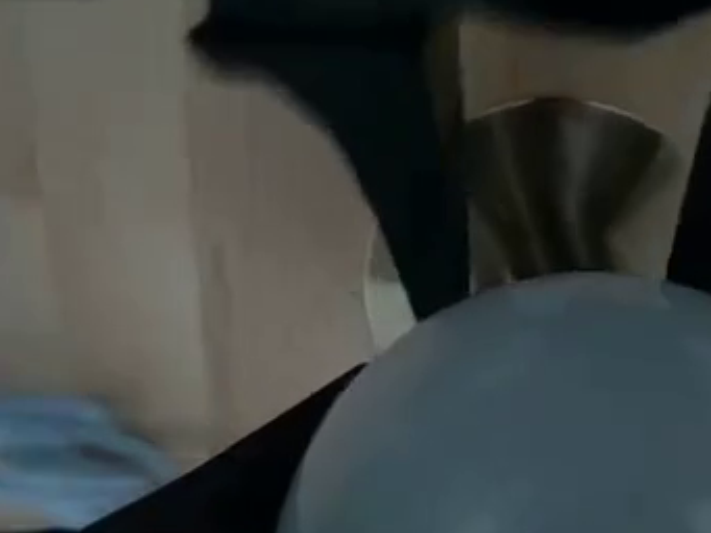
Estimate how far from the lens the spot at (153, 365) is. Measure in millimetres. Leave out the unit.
215
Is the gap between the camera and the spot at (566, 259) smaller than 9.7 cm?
no
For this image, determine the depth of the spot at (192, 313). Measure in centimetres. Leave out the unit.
20.9
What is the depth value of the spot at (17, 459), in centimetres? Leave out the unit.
22.8
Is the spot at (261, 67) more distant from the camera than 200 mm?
no
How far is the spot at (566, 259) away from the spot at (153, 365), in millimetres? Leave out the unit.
125
